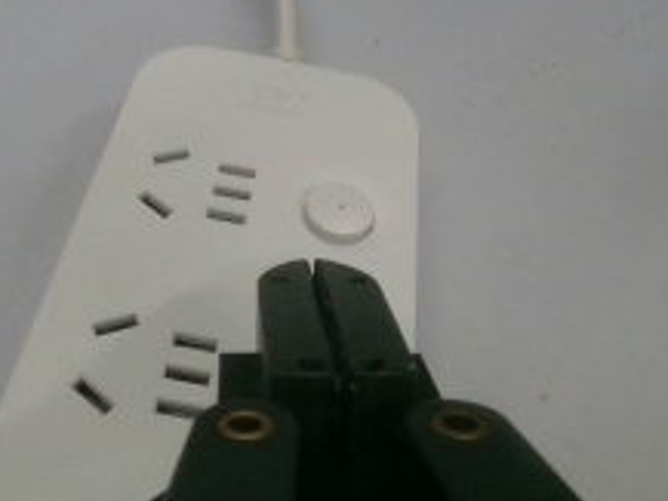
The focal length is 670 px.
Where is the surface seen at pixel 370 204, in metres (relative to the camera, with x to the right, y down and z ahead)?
(0.007, -0.009, 0.137)

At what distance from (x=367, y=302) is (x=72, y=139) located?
11.8 centimetres

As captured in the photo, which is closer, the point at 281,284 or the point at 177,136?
the point at 281,284

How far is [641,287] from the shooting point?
18.4 centimetres

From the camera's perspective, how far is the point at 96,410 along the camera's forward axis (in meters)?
0.099

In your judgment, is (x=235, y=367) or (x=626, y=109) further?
(x=626, y=109)

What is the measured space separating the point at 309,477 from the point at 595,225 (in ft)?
0.466

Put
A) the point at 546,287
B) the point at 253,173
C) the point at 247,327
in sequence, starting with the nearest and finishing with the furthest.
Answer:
the point at 247,327 < the point at 253,173 < the point at 546,287

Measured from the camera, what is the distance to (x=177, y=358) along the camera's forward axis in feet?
0.354

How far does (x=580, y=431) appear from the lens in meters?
0.154

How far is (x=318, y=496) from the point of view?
79 millimetres

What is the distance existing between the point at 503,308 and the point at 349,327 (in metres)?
0.093

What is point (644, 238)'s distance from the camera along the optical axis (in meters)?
0.196

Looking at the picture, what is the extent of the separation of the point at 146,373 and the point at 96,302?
16 mm

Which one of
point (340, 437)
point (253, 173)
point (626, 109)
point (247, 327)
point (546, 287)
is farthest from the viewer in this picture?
point (626, 109)

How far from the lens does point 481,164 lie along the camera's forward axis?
0.200 meters

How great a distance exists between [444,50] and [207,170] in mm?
124

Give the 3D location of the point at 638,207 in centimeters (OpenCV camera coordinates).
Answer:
(8.5, -1.2, 20.3)

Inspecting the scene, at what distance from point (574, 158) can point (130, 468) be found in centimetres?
16.3

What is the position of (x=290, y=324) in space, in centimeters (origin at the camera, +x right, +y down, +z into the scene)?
(-0.6, 1.0, 8.6)

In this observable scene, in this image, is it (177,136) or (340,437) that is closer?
(340,437)

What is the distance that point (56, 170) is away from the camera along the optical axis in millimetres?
167

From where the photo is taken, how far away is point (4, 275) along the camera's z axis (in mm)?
146
